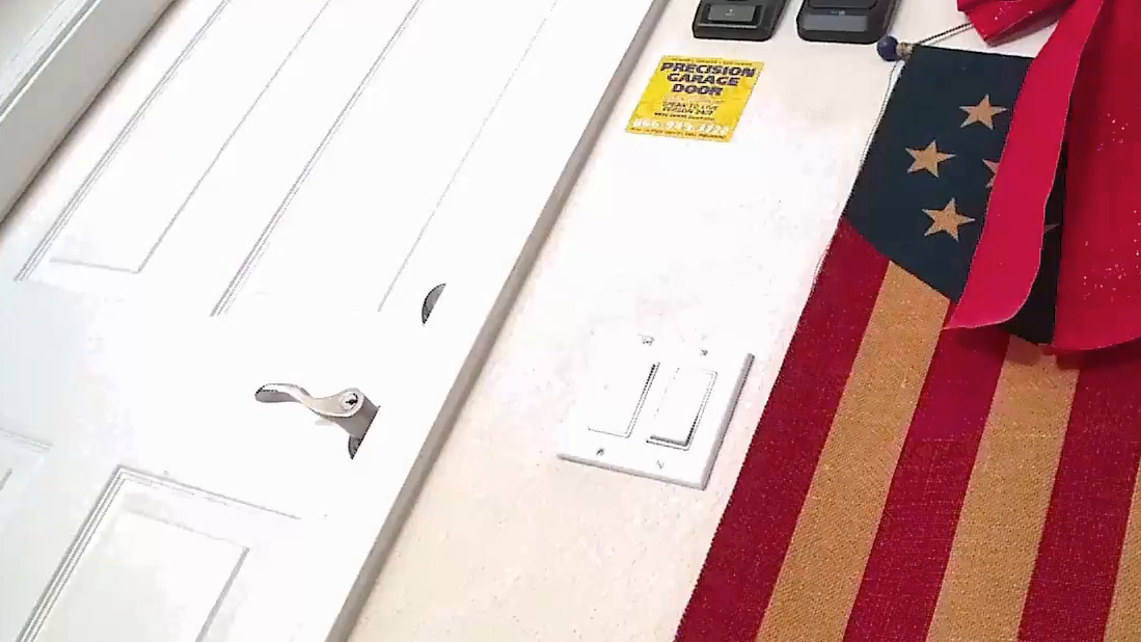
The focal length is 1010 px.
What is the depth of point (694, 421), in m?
0.711
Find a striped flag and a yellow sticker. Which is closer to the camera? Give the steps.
Striped flag: pixel (968, 518), depth ~ 62.7 cm
Yellow sticker: pixel (691, 97), depth ~ 88.7 cm
Depths: 62.7 < 88.7
Answer: striped flag
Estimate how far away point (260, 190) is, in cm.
112.0
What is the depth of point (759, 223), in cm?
79.5
